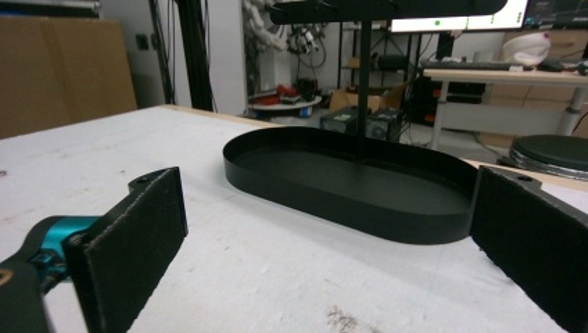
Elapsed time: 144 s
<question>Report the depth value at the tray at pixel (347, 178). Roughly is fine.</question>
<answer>361 mm, roughly.</answer>
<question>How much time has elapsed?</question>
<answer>144 seconds</answer>
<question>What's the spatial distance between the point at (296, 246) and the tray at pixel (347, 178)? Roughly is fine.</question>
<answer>Close to 138 mm.</answer>
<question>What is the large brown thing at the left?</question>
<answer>A cardboard box</answer>
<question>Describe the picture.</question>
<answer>A robot gripper's dark jaws are open over a white table holding a black oval tray-like stand, with a cluttered lab or workshop behind.</answer>
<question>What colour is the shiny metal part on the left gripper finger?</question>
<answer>It is teal.</answer>
